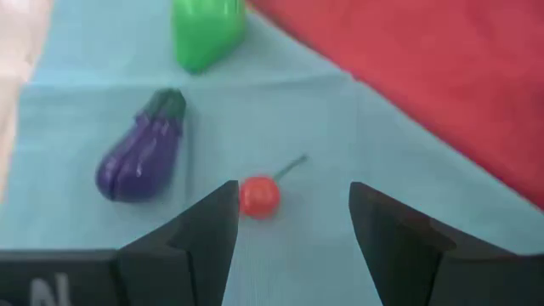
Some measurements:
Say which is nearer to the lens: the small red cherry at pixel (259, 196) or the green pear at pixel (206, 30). small red cherry
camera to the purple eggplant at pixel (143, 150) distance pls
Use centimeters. 14.9
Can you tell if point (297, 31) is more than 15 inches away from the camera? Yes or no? no
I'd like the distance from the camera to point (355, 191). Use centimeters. 10.6
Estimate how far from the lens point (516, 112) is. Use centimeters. 19.2
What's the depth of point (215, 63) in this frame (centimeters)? 20.2
